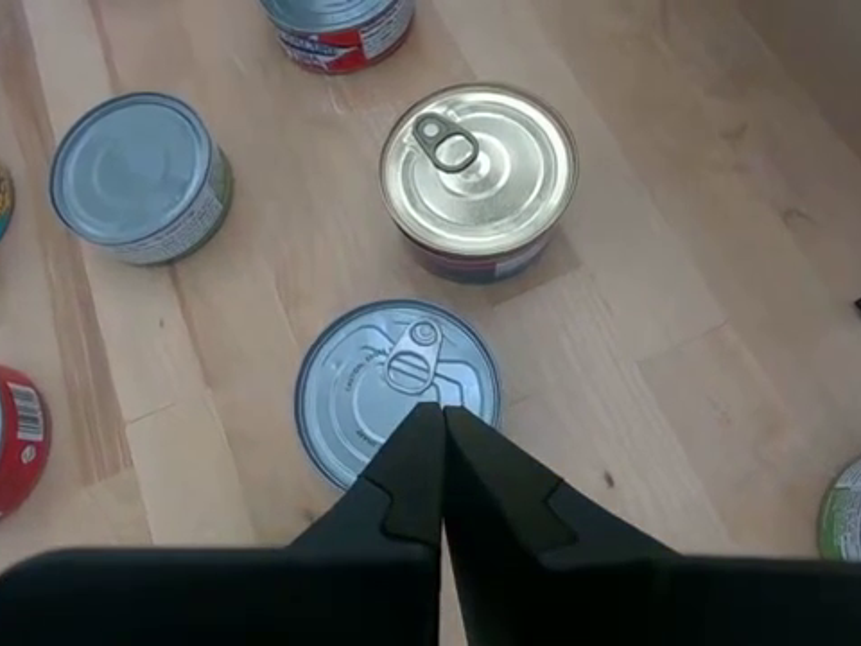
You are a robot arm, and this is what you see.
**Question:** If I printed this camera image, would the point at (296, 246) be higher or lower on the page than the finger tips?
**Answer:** higher

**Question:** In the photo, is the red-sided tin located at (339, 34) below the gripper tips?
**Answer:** no

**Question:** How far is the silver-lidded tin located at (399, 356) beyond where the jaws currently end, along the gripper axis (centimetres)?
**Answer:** ~13.0 centimetres

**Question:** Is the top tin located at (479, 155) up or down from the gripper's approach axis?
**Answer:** up

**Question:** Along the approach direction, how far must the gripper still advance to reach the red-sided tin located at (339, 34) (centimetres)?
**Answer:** ~24.0 centimetres

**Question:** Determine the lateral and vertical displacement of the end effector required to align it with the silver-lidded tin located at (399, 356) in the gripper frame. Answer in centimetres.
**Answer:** left 0.8 centimetres; down 4.2 centimetres

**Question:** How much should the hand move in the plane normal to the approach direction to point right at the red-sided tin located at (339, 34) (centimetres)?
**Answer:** left 3.9 centimetres; up 9.3 centimetres

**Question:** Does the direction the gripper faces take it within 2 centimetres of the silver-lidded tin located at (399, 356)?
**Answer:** no

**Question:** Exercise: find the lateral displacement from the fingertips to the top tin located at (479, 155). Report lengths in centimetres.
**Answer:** right 2.8 centimetres

